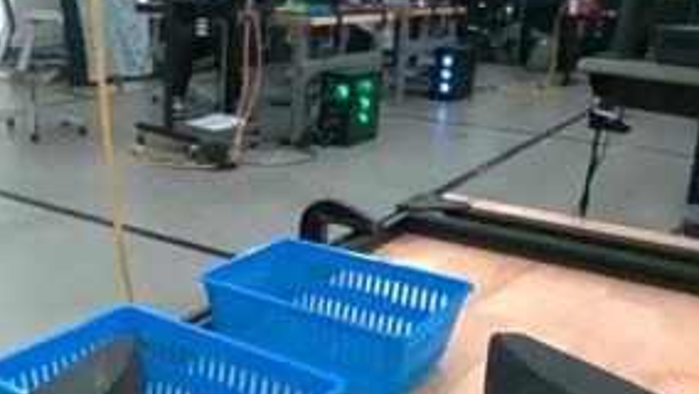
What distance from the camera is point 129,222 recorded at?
3.500 meters

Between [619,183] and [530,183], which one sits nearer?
[619,183]

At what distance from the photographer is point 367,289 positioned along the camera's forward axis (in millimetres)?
576

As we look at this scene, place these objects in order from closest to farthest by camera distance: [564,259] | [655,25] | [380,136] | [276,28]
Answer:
[564,259], [655,25], [276,28], [380,136]

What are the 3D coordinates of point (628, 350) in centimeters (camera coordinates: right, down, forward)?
(19.7, 11.1, 60.0)

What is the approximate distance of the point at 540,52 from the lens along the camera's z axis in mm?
6350

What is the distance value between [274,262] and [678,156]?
4.821 meters

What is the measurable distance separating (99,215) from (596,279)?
10.053 ft

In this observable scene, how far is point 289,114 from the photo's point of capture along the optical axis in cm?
534.3

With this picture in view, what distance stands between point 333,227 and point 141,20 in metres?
4.146

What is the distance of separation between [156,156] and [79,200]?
1.094 metres

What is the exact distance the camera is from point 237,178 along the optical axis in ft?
14.251

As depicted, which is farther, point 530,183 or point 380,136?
point 380,136

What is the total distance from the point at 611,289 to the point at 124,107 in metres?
5.401

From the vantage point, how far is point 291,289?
59.8cm

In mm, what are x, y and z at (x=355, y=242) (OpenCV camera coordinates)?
(2, 42, 740)

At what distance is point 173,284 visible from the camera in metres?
2.853

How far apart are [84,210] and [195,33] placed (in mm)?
1726

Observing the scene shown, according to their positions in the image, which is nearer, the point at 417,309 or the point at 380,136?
the point at 417,309

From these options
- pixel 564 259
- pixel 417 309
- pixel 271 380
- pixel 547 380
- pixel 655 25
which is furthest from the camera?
pixel 655 25

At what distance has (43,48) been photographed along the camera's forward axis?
567.4 cm

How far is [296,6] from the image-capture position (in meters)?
4.968

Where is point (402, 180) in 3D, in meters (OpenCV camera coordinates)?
(0.269, -0.085, 4.470)
